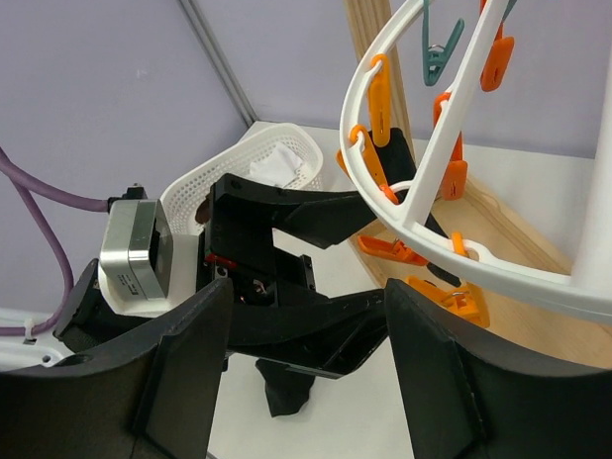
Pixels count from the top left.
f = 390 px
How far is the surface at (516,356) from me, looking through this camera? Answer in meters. 0.073 meters.
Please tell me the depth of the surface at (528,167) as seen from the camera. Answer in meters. 0.689 meters.
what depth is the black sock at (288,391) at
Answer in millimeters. 554 millimeters.
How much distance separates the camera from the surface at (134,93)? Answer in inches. 32.8 inches.
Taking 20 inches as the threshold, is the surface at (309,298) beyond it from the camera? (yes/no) No.
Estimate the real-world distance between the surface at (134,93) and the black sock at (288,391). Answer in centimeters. 68.5 centimeters.
